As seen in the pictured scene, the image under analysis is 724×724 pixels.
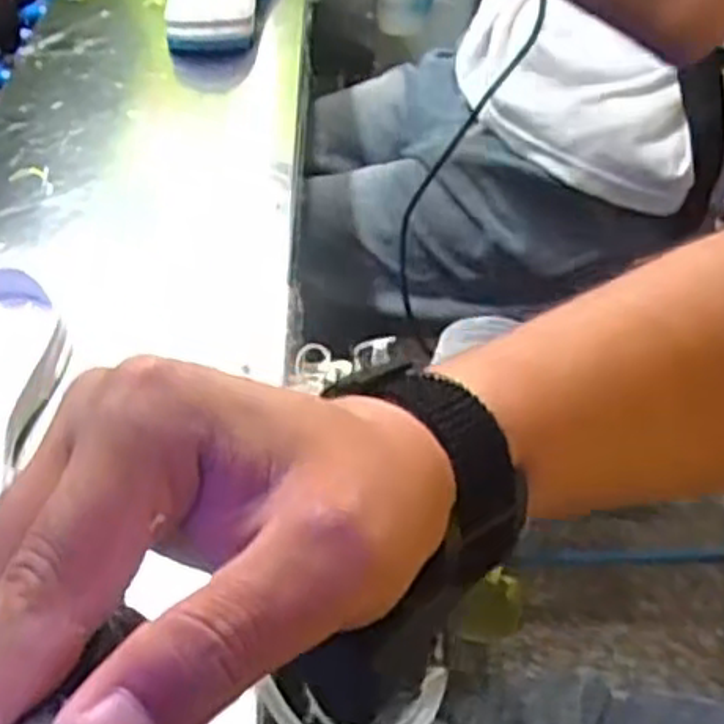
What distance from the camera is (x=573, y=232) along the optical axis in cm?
75.5

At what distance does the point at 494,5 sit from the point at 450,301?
26.4 cm

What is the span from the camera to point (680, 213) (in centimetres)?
74.3

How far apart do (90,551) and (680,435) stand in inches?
7.64

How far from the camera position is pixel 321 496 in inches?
7.37

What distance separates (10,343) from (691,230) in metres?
0.552

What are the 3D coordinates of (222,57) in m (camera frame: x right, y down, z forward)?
(-0.112, -0.245, 0.720)

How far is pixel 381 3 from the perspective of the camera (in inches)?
41.46

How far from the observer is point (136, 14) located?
787 mm

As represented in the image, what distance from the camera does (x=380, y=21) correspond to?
3.536ft

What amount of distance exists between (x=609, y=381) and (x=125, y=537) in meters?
0.151

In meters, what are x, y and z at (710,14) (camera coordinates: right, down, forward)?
(0.196, -0.196, 0.521)

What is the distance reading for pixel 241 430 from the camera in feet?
0.657

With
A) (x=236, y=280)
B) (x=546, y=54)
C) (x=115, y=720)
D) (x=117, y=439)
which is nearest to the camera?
(x=115, y=720)

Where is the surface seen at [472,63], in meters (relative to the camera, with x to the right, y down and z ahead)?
(0.104, -0.278, 0.850)

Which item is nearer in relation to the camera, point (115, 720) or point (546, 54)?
point (115, 720)

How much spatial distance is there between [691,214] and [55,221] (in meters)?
0.495

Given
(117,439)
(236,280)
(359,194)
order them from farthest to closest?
(359,194)
(236,280)
(117,439)

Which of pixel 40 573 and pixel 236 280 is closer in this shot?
pixel 40 573

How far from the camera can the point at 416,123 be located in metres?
0.934

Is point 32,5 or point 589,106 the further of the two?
point 32,5

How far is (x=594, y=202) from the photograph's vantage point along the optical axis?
29.15 inches

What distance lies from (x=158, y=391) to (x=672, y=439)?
177mm
